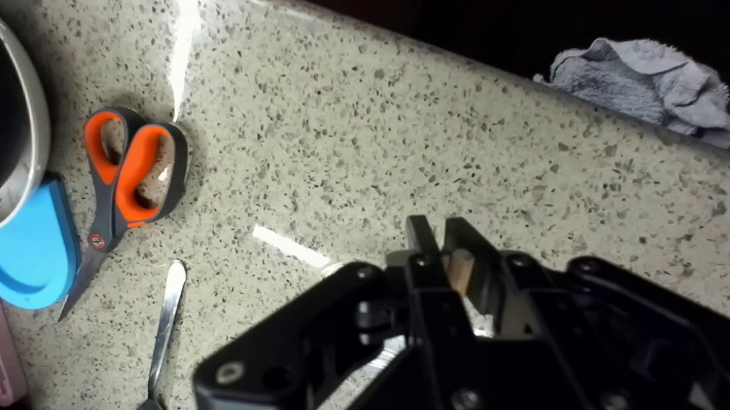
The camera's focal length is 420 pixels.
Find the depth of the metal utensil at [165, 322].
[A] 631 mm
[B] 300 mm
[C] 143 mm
B
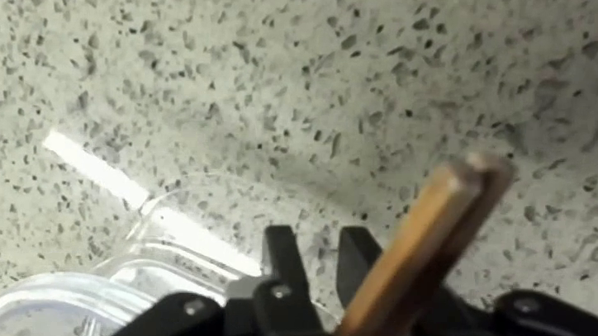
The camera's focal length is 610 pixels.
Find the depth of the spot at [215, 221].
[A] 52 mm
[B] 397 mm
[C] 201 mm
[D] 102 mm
C
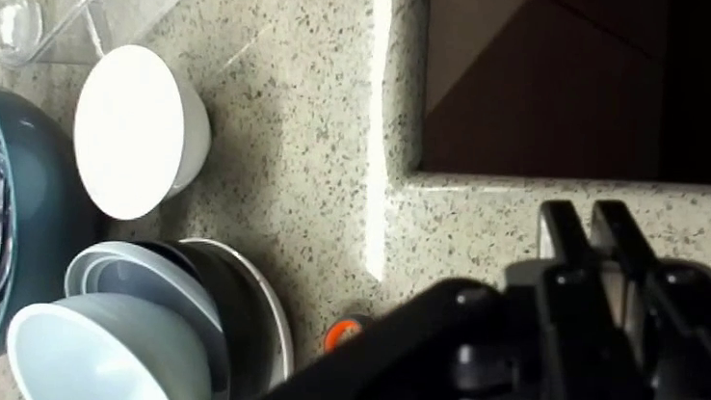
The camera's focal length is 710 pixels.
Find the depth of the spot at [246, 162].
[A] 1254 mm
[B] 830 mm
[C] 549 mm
C
